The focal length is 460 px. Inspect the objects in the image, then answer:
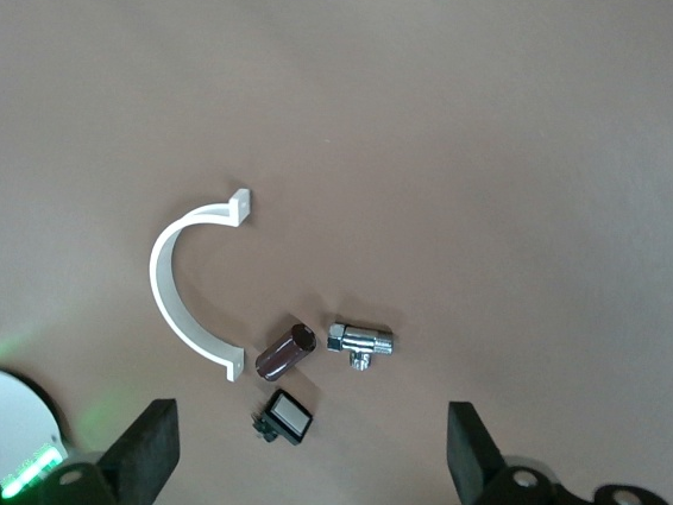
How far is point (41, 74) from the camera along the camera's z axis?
1.330 feet

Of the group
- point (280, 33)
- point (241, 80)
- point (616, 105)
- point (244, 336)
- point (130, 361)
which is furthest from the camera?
point (130, 361)

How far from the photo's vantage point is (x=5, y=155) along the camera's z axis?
0.455 meters

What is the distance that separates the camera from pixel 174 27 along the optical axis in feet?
1.167

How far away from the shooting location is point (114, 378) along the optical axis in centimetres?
55.4

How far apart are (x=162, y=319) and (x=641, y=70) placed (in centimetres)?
46.8

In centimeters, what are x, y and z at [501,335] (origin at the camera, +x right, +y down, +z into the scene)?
(14.0, 7.1, 38.9)

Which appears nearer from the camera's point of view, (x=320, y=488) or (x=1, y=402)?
(x=320, y=488)

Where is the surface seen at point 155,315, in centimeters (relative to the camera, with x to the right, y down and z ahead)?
(-19.3, 6.7, 49.1)

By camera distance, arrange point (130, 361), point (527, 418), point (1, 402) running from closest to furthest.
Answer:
1. point (527, 418)
2. point (130, 361)
3. point (1, 402)

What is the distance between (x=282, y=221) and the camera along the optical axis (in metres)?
0.401

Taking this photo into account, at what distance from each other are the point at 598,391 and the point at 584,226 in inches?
5.99

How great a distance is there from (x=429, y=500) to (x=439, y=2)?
0.477 meters

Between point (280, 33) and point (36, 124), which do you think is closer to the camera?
point (280, 33)

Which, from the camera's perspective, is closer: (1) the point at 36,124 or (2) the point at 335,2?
(2) the point at 335,2

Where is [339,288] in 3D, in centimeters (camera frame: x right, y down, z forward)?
(0.3, 3.2, 41.4)

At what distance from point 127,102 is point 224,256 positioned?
156mm

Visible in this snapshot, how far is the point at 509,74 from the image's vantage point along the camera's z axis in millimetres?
307

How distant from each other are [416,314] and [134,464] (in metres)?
0.307

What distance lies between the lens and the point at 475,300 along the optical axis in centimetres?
38.2

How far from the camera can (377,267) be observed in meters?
0.395

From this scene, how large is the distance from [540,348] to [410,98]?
23.2cm

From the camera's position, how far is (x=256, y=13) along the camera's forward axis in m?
0.335
